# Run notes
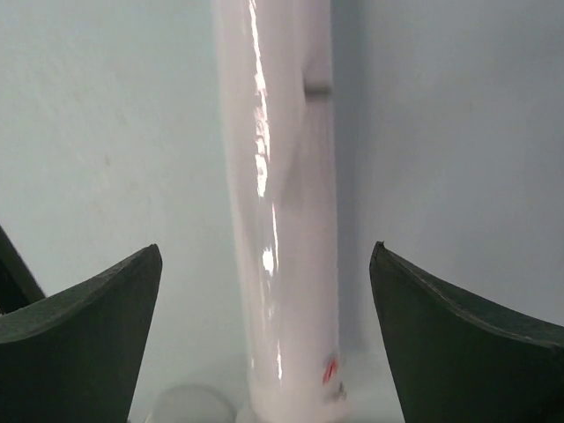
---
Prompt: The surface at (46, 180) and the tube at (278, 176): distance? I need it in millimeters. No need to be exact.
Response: 162 millimetres

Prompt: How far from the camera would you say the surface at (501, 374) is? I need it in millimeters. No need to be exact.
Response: 68 millimetres

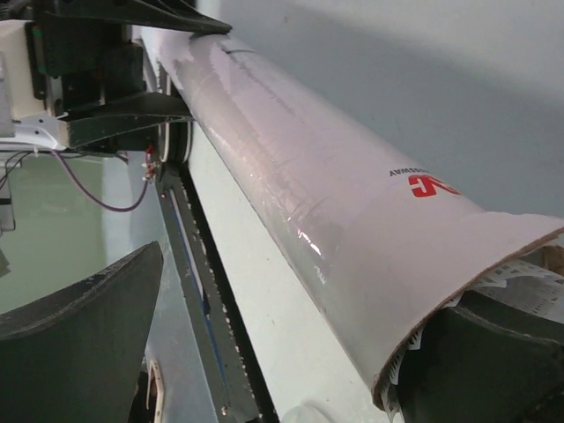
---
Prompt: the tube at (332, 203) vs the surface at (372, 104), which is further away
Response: The surface at (372, 104)

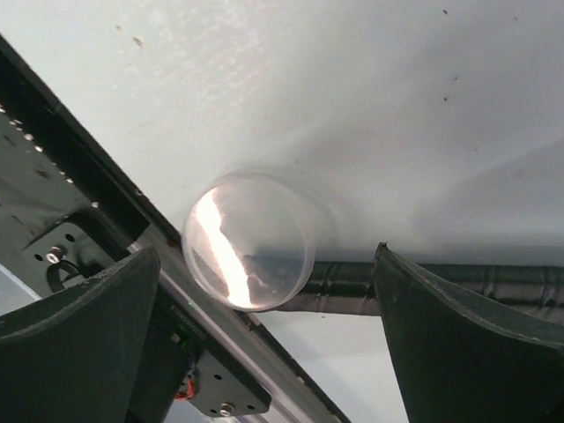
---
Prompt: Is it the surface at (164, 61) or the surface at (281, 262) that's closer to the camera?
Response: The surface at (164, 61)

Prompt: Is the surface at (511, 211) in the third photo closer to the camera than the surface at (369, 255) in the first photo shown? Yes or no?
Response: Yes

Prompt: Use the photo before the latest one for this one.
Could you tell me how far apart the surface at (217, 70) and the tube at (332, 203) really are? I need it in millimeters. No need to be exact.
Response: 142 millimetres

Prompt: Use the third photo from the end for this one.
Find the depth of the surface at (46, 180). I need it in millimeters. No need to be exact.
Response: 246 millimetres

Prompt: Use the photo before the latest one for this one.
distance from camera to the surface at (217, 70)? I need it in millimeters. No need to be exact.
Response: 226 millimetres

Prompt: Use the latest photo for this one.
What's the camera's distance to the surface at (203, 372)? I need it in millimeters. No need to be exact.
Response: 280 millimetres

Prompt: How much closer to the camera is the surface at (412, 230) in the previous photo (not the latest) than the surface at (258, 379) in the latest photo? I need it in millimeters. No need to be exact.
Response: 175 millimetres

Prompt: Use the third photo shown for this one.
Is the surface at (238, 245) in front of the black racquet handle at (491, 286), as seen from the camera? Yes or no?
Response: No

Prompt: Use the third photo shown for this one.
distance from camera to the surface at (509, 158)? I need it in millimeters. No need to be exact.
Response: 145 millimetres

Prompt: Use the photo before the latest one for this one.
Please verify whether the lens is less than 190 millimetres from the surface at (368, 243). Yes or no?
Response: Yes

